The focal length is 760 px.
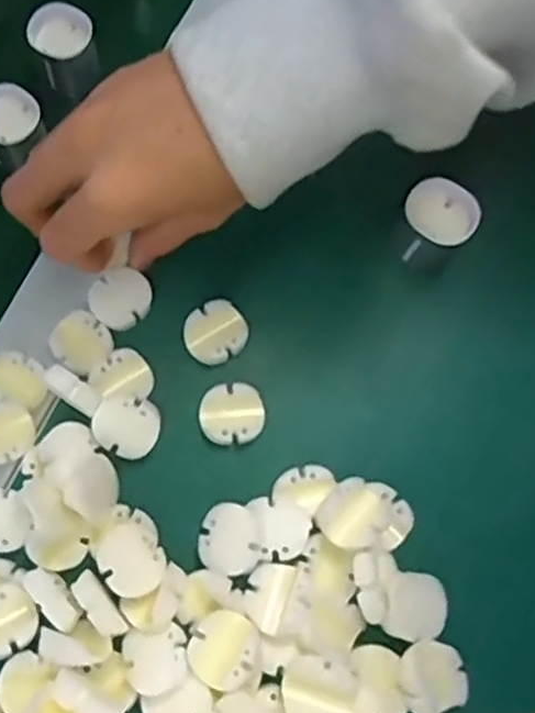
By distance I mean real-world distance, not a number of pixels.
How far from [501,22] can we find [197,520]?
0.699 ft

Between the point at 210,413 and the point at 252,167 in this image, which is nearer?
the point at 252,167

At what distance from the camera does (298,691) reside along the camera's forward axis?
0.956 feet

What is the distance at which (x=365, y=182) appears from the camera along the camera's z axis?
346mm

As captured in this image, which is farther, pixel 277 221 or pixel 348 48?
pixel 277 221

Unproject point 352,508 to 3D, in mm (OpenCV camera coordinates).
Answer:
(33, 62, 319)

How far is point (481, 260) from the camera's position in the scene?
0.36m

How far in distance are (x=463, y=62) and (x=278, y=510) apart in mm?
182

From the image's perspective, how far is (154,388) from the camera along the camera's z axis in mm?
332

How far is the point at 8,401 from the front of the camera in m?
0.31

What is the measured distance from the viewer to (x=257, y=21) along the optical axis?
24.9 cm

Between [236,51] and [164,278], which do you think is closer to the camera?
[236,51]

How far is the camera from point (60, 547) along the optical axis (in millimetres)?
300

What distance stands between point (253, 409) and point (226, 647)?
0.10m

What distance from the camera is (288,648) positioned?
0.999 feet

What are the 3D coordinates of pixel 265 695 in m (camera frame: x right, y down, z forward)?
(-0.002, 0.131, 0.300)

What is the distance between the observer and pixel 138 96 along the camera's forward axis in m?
0.25

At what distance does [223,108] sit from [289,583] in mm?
185

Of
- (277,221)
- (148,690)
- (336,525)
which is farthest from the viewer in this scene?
(277,221)

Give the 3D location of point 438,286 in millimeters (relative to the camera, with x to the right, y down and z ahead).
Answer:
(75, -32, 357)

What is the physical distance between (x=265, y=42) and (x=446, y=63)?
5.8cm

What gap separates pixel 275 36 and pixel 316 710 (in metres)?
0.24

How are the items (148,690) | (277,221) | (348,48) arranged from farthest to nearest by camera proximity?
(277,221), (148,690), (348,48)
